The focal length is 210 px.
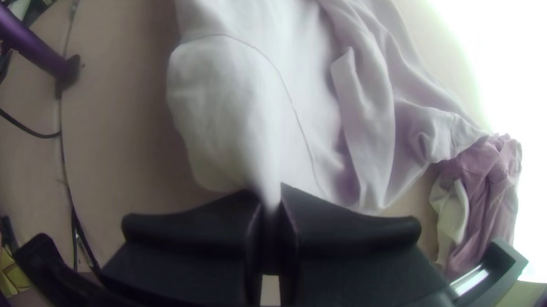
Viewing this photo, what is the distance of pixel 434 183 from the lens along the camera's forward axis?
22.3 cm

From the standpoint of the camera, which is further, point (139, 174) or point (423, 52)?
point (423, 52)

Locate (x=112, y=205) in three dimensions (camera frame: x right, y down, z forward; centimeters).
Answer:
(-16.6, 6.0, 16.6)

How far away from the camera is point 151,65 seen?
184 mm

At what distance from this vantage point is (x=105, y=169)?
168 millimetres

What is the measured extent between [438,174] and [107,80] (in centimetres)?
43.4

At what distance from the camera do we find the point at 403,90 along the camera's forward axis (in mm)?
206

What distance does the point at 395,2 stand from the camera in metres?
0.251

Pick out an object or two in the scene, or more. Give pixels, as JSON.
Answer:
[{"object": "shirt", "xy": [236, 108]}]

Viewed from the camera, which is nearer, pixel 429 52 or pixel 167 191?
pixel 167 191

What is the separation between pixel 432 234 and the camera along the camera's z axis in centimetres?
21.8

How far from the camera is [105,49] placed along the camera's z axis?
0.174m

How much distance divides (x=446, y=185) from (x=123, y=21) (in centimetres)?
47.6

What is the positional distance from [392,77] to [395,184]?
12.2cm

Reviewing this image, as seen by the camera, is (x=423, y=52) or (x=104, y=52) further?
(x=423, y=52)

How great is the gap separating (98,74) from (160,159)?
5.58 inches

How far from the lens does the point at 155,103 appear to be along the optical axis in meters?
0.182

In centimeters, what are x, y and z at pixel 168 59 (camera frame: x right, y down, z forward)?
(-11.3, -9.8, 18.7)
